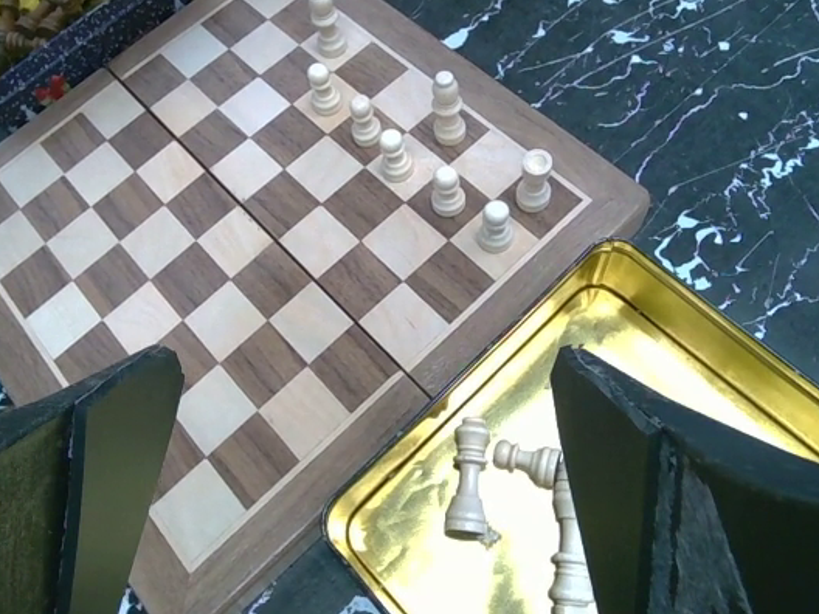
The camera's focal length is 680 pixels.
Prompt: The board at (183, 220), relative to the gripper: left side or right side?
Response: Left

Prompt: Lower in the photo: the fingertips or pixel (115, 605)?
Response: Pixel (115, 605)

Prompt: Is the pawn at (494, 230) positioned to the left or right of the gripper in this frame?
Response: Right

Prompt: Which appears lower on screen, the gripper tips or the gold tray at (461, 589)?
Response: The gold tray at (461, 589)

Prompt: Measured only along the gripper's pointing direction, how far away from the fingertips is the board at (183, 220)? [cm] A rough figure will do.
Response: ~17 centimeters

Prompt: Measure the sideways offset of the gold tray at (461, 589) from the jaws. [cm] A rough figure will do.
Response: Right 3 centimeters

